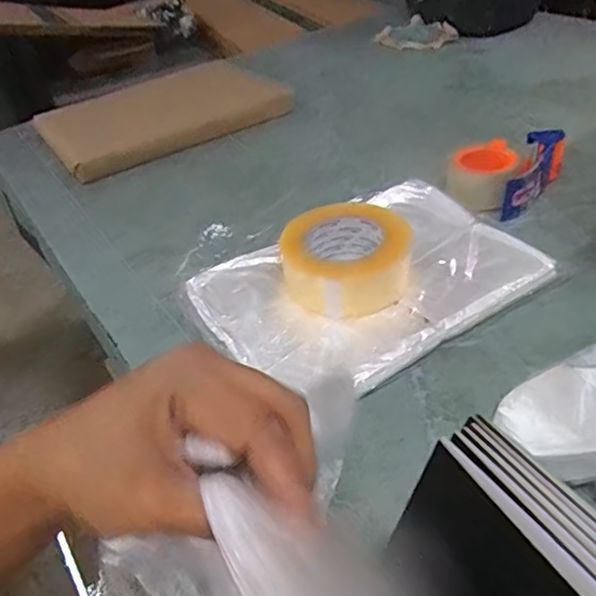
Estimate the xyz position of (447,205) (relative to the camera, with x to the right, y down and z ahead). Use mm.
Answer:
(182, -112, 656)

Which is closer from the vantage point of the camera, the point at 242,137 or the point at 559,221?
the point at 559,221

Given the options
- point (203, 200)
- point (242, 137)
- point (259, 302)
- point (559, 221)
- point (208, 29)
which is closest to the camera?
point (259, 302)

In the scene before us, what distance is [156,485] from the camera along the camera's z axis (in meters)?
0.179

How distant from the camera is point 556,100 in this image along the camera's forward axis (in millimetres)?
992

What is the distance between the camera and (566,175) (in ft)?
2.426

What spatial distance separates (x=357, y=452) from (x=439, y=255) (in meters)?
0.254

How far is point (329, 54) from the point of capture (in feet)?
3.925

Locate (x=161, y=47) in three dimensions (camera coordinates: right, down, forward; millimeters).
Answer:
(-521, -954, 2063)

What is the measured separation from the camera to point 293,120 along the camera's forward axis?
977 mm

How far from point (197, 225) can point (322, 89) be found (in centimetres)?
48.6

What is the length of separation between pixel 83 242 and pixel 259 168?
302 millimetres

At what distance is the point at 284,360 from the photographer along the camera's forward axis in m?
0.493

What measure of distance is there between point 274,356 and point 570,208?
0.453 m

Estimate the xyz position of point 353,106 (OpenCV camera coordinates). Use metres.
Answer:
(0.103, -0.352, 0.995)

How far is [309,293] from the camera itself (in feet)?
1.789

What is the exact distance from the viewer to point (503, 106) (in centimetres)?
98.1

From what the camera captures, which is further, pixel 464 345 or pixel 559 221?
pixel 559 221

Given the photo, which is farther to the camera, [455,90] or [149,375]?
[455,90]

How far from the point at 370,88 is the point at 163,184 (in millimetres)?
453

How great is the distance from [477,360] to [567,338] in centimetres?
9.3

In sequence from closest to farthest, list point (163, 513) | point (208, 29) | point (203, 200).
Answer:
point (163, 513)
point (203, 200)
point (208, 29)

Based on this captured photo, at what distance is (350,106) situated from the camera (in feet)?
3.286
